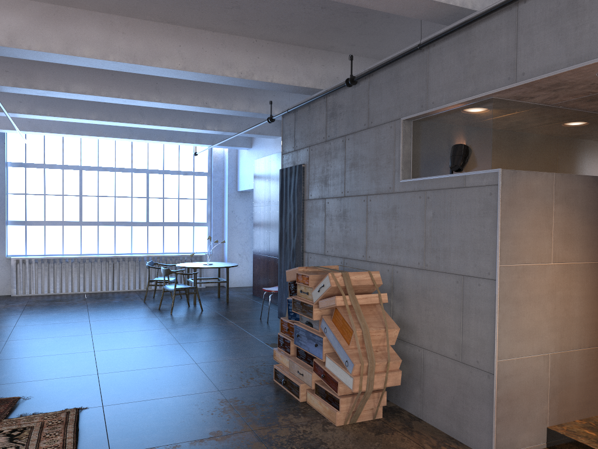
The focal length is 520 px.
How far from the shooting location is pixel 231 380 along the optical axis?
223 inches

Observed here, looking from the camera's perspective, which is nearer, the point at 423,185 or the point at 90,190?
the point at 423,185

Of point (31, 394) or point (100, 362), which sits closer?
point (31, 394)

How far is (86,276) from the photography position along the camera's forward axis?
1212 cm

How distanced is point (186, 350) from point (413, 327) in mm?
3511

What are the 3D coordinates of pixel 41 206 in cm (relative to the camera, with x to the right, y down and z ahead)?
(-648, -67, 1198)

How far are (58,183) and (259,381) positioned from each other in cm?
895

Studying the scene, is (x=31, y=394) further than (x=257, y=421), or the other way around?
(x=31, y=394)

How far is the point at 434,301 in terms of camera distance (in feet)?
14.5

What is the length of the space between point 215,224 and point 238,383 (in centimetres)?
852

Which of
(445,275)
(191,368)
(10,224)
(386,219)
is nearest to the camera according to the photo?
(445,275)

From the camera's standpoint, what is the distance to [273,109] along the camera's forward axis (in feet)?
27.5

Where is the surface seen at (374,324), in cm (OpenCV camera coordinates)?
(46, 77, 447)

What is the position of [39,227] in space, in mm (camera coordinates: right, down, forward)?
(-6523, -201, 11979)

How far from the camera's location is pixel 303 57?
6.61 m

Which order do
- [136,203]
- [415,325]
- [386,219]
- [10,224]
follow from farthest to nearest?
[136,203]
[10,224]
[386,219]
[415,325]

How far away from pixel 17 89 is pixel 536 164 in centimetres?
656

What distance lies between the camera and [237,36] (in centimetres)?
623

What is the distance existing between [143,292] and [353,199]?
8316 millimetres

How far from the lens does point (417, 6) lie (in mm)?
4118

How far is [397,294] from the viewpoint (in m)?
4.93

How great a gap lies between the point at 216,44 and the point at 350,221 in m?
2.65

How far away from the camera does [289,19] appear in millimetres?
5695
